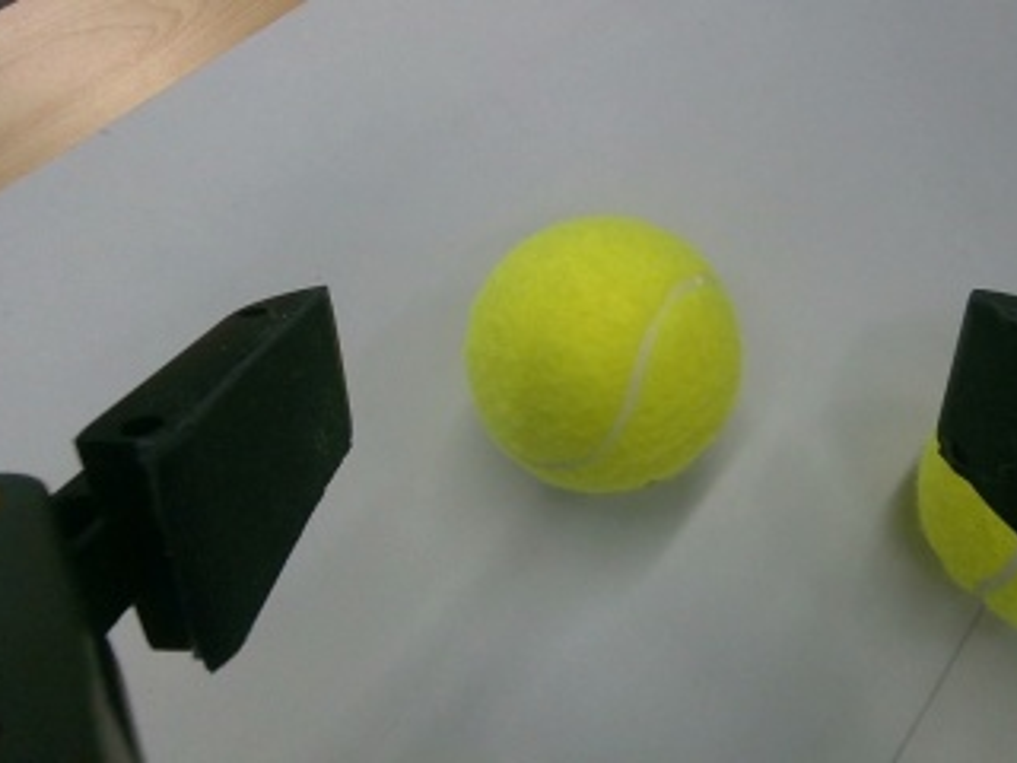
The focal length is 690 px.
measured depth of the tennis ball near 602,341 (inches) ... 5
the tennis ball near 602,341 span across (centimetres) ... 6
